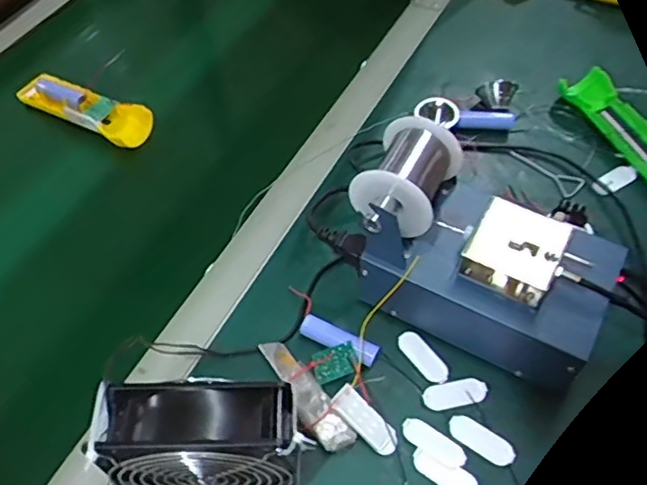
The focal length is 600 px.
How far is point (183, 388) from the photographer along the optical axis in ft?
1.191

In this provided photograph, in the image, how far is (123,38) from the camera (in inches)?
45.47

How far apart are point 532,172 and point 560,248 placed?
7.01 inches

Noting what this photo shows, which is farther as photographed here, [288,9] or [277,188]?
[288,9]

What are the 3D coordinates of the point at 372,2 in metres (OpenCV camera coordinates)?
(0.082, -0.402, 1.012)

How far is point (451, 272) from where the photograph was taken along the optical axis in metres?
0.458

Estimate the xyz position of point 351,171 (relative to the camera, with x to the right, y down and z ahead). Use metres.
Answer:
(0.026, -0.065, 0.553)

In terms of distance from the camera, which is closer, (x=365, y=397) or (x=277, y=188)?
(x=365, y=397)

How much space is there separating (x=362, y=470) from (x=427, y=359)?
0.336 feet

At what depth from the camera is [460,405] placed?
464 millimetres

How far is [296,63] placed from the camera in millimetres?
1325

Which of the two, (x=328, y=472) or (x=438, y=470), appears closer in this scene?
(x=328, y=472)

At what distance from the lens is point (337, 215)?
1.843ft

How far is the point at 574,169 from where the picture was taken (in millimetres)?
585

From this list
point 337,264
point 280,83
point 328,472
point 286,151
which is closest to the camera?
point 328,472

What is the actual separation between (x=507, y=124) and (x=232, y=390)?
1.331ft

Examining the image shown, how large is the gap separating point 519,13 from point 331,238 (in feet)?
1.359

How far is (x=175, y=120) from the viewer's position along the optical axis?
49.49 inches

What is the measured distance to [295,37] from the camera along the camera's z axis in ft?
4.065

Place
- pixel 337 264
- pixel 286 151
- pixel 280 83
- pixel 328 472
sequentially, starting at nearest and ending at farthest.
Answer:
pixel 328 472
pixel 337 264
pixel 286 151
pixel 280 83

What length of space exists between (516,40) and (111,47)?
2.628 ft

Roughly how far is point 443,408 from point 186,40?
2.929ft

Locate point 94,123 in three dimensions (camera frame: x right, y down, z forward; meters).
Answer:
(-0.242, -0.125, 0.637)
